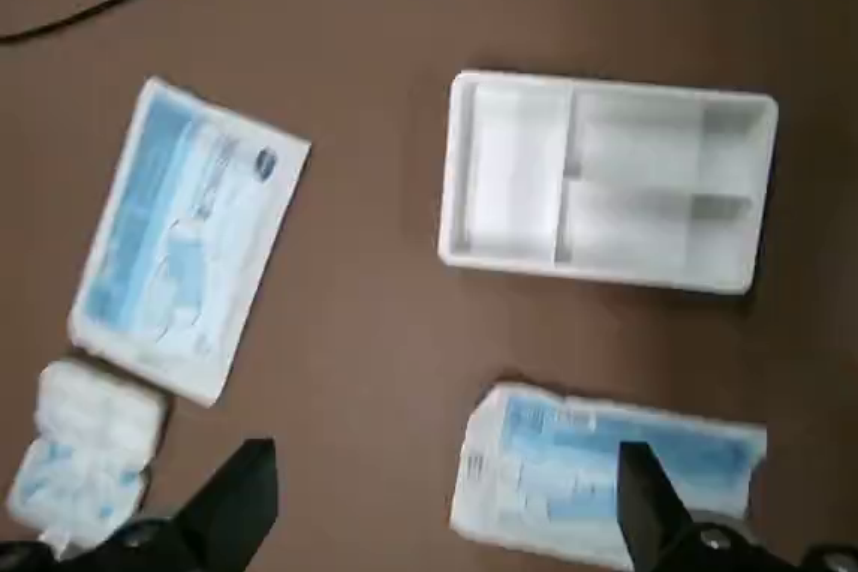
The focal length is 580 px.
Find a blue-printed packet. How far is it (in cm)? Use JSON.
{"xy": [204, 184], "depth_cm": 47.9}
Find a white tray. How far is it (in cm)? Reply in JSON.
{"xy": [580, 178], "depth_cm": 46.0}
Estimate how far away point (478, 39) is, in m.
0.454
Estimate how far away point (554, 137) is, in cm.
45.8
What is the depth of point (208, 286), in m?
0.491
